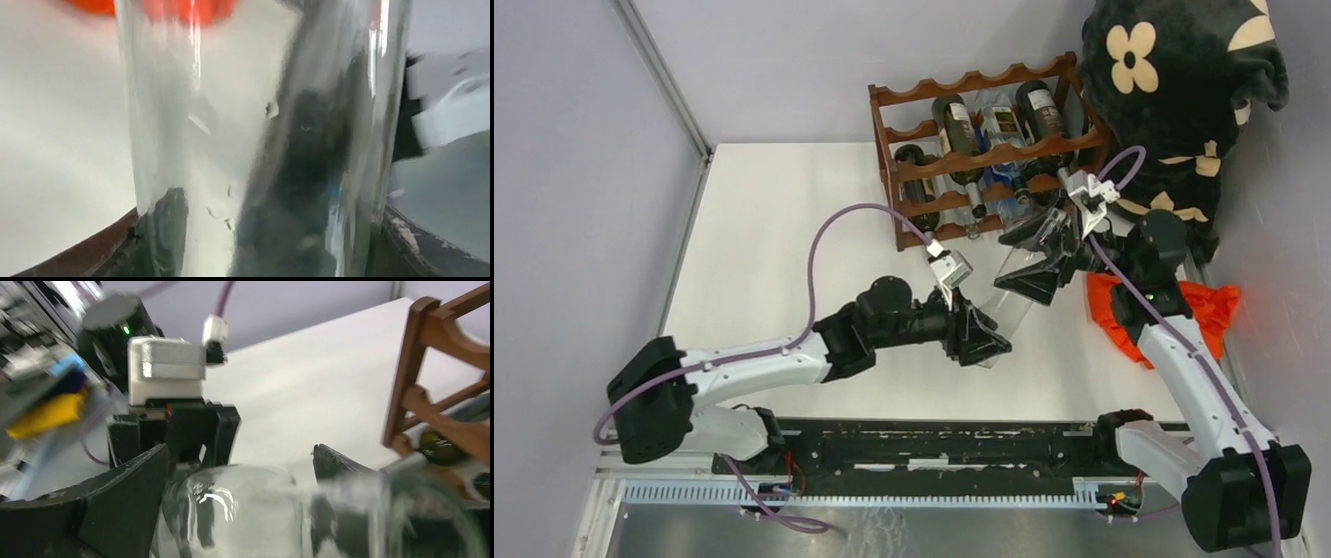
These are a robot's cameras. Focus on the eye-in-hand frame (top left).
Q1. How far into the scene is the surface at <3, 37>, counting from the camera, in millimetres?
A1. It's about 362 millimetres away.

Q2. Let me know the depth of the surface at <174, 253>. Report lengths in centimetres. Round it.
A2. Somewhere near 10 centimetres.

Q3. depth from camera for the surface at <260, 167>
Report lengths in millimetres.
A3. 91 millimetres from the camera.

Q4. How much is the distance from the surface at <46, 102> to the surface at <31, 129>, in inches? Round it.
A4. I get 1 inch.

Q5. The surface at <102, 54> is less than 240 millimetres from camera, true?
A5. no

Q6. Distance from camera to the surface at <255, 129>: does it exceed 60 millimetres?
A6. yes

